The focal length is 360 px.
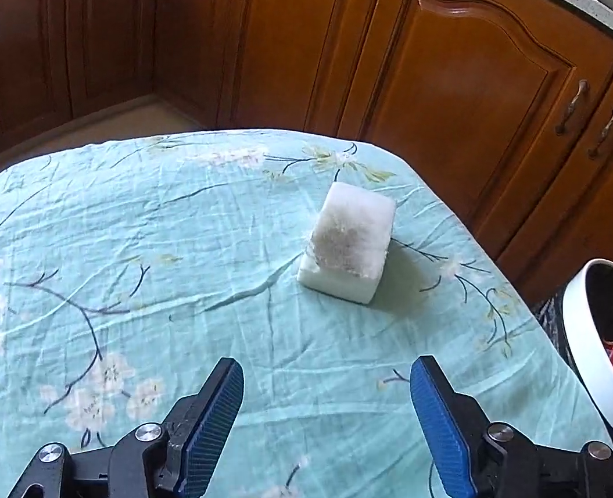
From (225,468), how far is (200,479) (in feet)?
0.27

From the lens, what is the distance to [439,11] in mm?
516

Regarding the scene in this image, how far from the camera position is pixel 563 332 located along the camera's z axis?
0.24 metres

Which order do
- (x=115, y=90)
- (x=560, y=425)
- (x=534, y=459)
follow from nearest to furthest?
1. (x=534, y=459)
2. (x=560, y=425)
3. (x=115, y=90)

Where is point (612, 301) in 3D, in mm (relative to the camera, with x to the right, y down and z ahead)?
(346, 53, 294)

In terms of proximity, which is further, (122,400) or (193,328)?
(193,328)

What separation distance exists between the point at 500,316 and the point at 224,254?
0.650ft

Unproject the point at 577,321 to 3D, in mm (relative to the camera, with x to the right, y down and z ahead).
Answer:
(216, 54, 223)

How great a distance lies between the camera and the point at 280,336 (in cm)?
19.4

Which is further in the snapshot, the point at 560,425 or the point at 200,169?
the point at 200,169

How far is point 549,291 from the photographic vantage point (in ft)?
2.00

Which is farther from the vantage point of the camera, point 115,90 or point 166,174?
point 115,90

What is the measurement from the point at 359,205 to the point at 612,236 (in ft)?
1.84

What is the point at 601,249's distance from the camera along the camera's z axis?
49.8cm

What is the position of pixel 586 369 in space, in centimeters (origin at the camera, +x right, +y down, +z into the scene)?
(21.3, 8.8, 20.0)

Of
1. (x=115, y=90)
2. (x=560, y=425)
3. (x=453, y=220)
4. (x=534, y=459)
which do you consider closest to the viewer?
(x=534, y=459)

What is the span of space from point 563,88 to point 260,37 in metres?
0.72

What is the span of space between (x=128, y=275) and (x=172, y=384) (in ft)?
0.25

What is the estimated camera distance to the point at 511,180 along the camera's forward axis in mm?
578

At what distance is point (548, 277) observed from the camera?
59.9 centimetres

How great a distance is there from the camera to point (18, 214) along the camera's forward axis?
212 millimetres

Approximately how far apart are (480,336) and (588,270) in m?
0.16

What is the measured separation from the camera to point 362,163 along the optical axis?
0.33 m
